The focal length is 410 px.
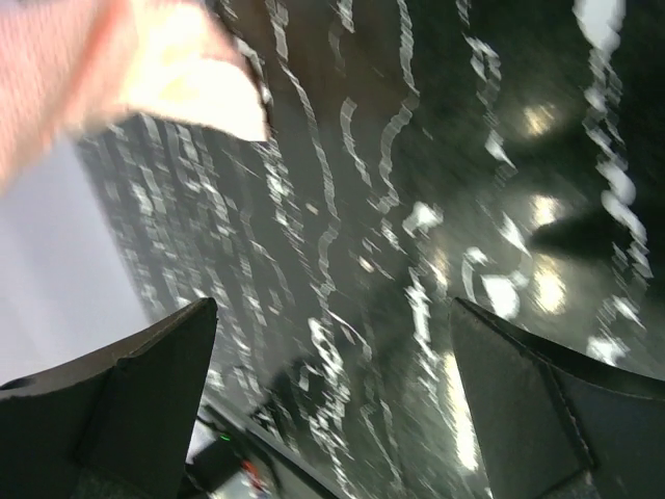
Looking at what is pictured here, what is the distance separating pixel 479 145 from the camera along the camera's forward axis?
0.156 m

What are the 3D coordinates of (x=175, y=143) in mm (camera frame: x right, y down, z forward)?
(-143, -97, 358)

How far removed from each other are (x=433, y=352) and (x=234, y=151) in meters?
0.191

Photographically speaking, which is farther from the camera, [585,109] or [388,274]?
[388,274]

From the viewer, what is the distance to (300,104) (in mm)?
220

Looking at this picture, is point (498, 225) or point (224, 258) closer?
point (498, 225)

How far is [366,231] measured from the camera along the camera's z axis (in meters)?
0.222

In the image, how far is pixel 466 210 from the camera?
0.563 ft

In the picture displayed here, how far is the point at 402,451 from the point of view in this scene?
283 mm

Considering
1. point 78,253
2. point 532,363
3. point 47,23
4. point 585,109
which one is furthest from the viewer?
point 78,253

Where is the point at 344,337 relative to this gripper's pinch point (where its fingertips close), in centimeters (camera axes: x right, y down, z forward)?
(0.7, 3.8, 13.0)

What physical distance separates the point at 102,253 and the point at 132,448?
0.719 metres

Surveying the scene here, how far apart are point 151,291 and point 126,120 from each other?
306mm

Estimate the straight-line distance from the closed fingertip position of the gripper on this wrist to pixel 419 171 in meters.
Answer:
0.075

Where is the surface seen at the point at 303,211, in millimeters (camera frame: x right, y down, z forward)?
(-21, -27, 256)

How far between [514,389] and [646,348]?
0.079 meters

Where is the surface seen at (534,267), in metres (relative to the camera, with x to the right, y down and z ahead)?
(0.078, 0.005, 0.159)

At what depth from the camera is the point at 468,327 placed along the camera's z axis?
0.421 ft

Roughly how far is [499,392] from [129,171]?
0.494 meters

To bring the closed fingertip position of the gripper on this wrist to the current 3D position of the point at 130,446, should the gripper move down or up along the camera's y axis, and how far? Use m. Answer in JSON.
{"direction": "down", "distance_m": 0.022}

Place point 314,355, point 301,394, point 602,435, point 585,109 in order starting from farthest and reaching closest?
1. point 301,394
2. point 314,355
3. point 585,109
4. point 602,435

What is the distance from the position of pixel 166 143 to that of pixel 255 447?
39.7 cm

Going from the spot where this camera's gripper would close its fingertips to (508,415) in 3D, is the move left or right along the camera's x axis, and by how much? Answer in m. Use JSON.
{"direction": "right", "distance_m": 0.044}

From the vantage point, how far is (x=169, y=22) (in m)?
0.229

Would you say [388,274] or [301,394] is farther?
[301,394]

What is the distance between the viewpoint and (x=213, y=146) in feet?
1.010

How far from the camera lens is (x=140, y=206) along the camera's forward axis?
0.505 meters
